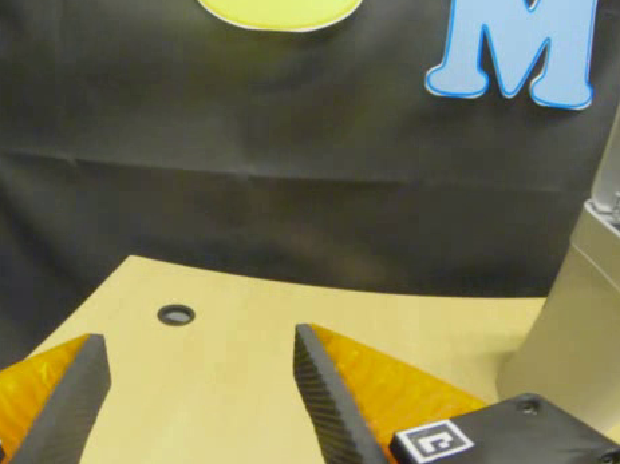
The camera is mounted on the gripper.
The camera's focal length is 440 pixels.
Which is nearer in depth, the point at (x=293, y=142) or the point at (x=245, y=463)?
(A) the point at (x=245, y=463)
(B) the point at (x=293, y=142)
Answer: A
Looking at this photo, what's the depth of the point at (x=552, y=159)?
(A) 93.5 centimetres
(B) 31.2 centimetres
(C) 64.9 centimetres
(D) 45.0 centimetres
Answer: C
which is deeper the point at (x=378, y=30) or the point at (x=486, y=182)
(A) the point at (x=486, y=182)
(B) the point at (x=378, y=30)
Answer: A
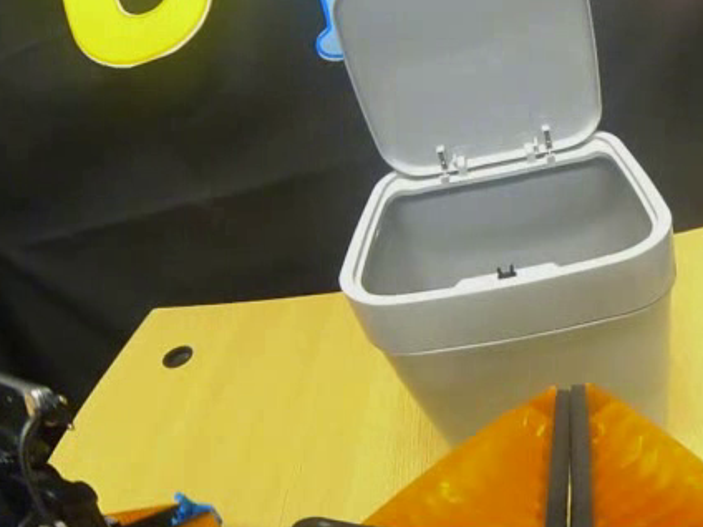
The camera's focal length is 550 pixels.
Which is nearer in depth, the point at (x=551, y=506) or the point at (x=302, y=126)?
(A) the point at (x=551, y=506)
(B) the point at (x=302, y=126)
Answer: A
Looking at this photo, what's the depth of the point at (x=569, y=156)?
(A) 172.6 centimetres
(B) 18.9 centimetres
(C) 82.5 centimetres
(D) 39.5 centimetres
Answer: D
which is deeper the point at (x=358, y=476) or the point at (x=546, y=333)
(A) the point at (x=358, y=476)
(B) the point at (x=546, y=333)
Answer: A
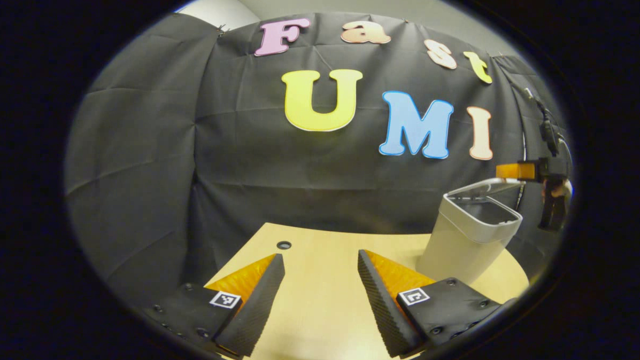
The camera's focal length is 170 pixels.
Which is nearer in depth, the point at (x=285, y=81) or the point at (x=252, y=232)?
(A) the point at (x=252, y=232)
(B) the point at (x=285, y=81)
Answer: B
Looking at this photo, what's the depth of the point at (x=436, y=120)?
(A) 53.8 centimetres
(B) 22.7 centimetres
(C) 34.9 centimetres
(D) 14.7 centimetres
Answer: A
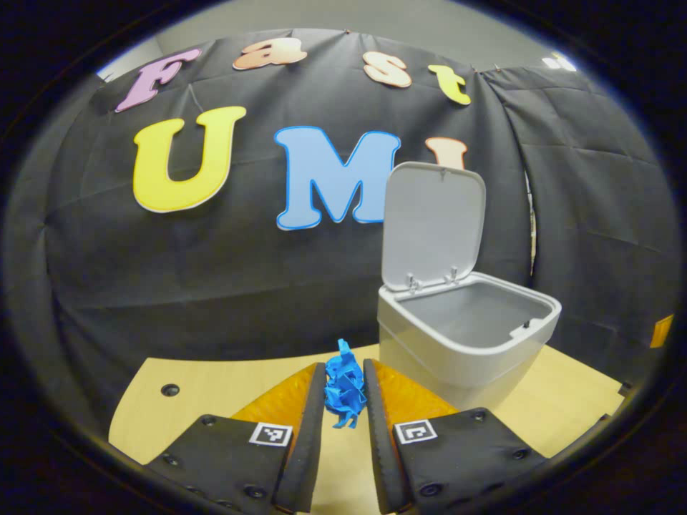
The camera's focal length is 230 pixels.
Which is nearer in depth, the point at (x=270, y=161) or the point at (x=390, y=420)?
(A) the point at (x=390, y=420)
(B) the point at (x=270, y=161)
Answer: A
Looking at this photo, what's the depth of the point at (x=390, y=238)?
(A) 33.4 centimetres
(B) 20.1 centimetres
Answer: A
